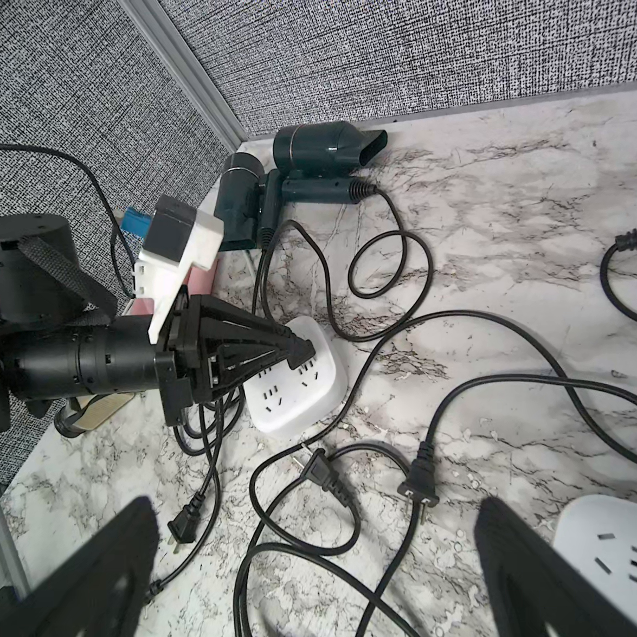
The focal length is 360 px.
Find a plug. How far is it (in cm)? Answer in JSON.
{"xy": [416, 486], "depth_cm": 26.2}
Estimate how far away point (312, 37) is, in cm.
54.7
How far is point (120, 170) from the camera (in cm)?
66.4
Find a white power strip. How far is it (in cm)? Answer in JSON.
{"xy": [290, 398], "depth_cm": 34.6}
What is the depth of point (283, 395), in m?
0.351
